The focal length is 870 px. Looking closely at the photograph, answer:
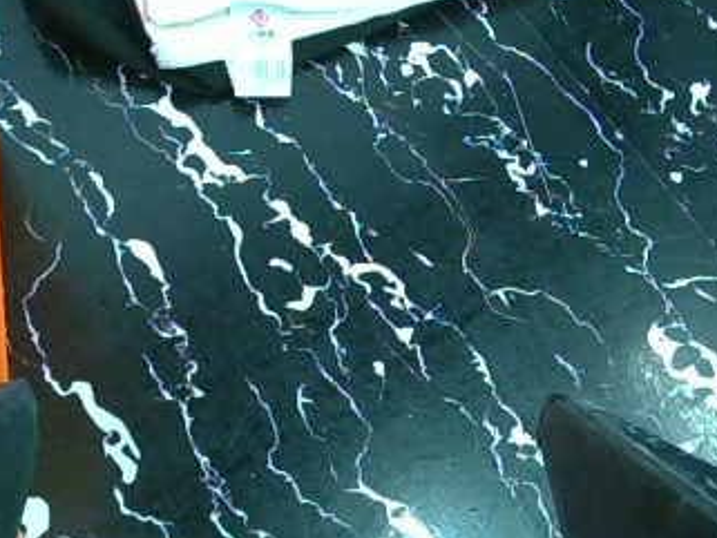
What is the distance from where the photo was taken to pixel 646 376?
42.0 centimetres

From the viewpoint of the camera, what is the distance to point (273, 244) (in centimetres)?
42.2

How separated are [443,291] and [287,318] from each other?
0.251ft

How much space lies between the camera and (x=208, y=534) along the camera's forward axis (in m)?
0.369

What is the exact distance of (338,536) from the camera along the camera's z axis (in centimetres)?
37.5

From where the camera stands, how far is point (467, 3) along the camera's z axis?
487 millimetres

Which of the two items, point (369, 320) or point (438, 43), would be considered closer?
point (369, 320)

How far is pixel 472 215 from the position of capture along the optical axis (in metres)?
0.440

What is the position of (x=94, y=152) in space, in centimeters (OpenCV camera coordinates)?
(-13.1, -5.8, 42.8)

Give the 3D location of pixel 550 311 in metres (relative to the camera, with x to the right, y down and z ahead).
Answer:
(0.092, 0.021, 0.426)

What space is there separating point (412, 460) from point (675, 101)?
24.4 cm

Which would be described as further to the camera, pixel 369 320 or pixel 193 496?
pixel 369 320

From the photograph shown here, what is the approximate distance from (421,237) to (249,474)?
142 millimetres

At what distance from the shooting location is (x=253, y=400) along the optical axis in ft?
1.288

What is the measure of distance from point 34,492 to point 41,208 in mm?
136

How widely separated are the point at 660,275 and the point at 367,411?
0.163m

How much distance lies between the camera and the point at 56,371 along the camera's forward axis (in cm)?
38.6

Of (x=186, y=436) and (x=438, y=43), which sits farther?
(x=438, y=43)

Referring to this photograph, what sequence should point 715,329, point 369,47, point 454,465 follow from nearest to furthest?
1. point 454,465
2. point 715,329
3. point 369,47

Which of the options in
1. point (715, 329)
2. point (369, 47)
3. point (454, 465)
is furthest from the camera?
point (369, 47)

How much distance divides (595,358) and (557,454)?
0.939ft

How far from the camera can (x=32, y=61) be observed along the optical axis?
443 millimetres

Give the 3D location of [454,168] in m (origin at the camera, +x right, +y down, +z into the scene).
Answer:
(0.048, -0.051, 0.448)
